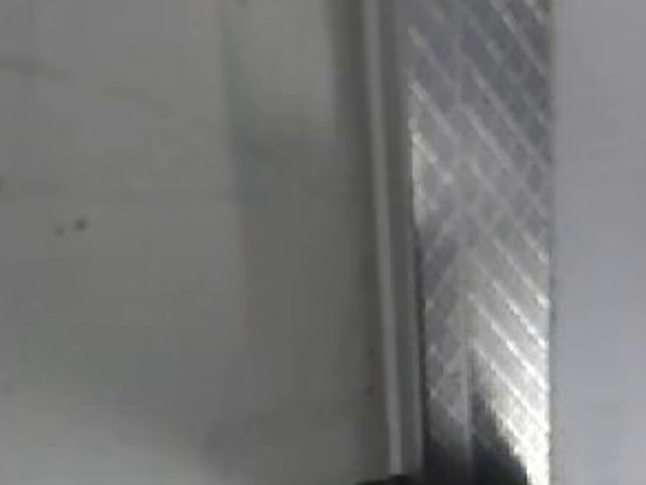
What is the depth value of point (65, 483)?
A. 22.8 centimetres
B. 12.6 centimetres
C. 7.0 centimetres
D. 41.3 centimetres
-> B. 12.6 centimetres
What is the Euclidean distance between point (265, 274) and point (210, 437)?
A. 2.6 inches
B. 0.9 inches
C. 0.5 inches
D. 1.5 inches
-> B. 0.9 inches
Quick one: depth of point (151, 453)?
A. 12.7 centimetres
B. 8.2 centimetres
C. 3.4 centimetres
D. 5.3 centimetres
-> A. 12.7 centimetres
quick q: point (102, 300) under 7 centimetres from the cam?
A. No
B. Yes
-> A. No
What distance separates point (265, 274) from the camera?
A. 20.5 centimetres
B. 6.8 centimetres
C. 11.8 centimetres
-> C. 11.8 centimetres
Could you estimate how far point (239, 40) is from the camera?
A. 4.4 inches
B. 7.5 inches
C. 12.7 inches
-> A. 4.4 inches
